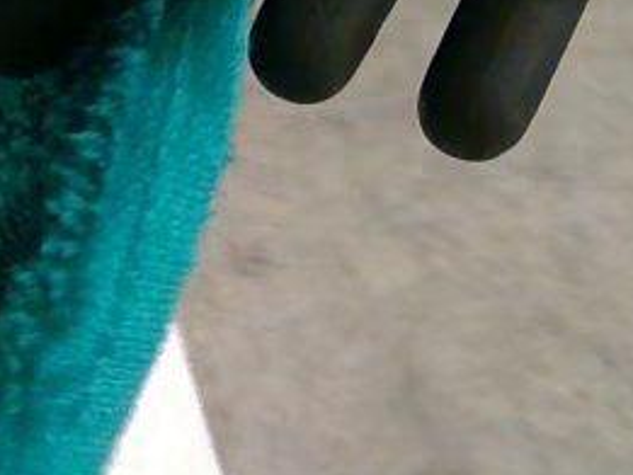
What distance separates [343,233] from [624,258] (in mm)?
184

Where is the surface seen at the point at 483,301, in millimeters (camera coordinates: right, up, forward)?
(111, -42, 676)

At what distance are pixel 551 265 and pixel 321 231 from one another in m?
0.16

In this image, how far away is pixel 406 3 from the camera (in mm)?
675

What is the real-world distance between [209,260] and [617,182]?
29.0 centimetres

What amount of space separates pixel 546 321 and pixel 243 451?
0.24 metres

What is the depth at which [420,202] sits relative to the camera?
68.2 cm

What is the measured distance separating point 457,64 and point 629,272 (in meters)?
0.54

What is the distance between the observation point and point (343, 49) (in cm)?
14.6

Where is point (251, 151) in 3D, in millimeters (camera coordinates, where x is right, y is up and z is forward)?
(-49, 64, 713)

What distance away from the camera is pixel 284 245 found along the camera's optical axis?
27.96 inches

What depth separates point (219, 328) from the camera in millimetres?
728

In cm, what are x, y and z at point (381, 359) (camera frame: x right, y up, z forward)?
(4.4, -8.4, 69.7)

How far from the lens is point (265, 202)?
2.336ft

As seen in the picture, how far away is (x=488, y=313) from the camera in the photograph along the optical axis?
0.68m

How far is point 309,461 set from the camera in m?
0.72

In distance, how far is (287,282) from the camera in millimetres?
711

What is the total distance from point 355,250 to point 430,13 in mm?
175
